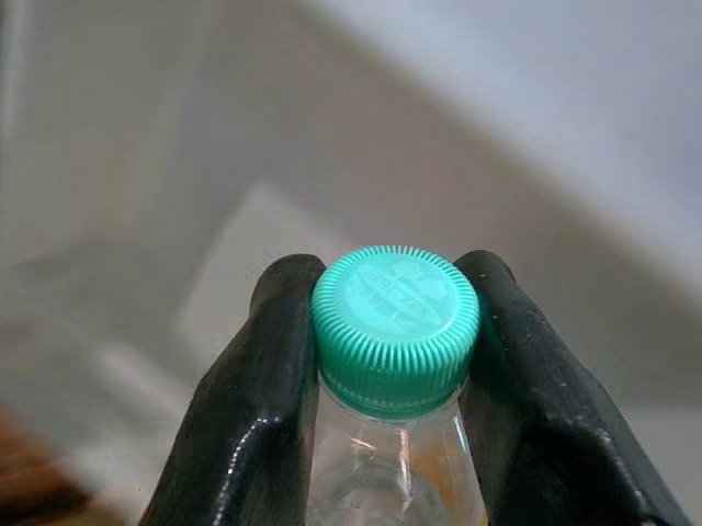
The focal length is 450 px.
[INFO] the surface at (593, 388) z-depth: 62 millimetres
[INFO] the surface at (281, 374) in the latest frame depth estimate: 62 millimetres
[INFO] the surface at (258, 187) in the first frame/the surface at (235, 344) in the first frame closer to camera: The surface at (235, 344) in the first frame
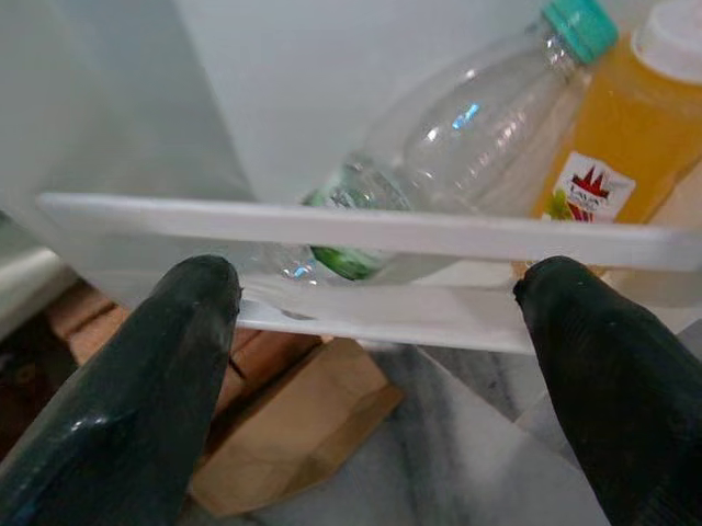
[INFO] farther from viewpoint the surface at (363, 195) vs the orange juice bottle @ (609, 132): The surface at (363, 195)
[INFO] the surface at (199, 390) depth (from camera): 75 millimetres
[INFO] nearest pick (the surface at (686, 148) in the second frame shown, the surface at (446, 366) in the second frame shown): The surface at (686, 148) in the second frame shown
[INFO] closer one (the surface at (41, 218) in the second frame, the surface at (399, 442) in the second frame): The surface at (41, 218) in the second frame
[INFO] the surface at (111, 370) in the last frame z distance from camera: 60 millimetres
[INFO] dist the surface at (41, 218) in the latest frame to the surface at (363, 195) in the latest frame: 170 millimetres
